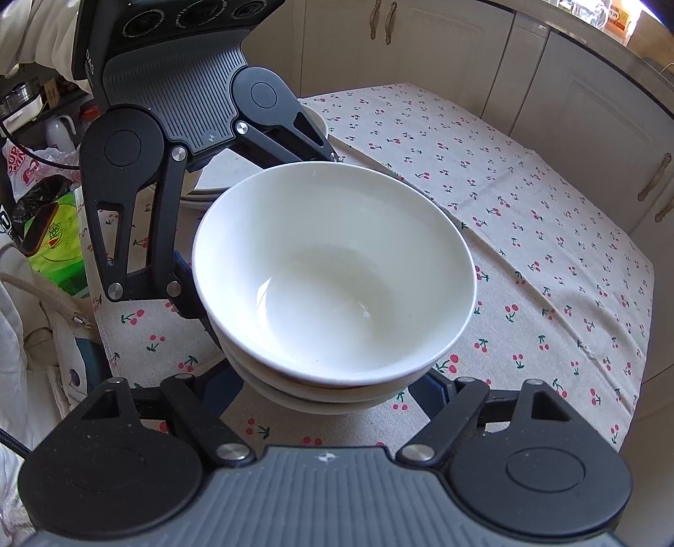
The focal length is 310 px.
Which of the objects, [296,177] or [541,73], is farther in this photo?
[541,73]

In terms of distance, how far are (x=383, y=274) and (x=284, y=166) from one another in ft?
0.222

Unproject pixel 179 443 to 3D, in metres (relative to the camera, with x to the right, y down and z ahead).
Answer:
(-0.031, 0.033, 0.056)

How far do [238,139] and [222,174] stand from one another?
0.133m

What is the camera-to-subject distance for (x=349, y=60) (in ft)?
2.690

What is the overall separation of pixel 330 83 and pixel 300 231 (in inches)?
41.88

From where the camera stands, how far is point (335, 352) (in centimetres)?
13.1

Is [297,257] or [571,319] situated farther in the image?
[571,319]

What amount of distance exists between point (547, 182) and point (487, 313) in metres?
0.287

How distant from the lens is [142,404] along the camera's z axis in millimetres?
82

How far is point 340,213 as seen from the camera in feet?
0.484

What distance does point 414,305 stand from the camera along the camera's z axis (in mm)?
131

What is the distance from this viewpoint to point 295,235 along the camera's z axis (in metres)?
0.147

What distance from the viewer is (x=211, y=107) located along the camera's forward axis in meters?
0.131

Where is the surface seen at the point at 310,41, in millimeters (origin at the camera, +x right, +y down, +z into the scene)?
(-57, -899, 880)

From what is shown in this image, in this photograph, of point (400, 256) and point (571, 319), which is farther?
point (571, 319)

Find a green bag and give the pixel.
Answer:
(55, 253)

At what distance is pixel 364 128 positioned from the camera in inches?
14.18
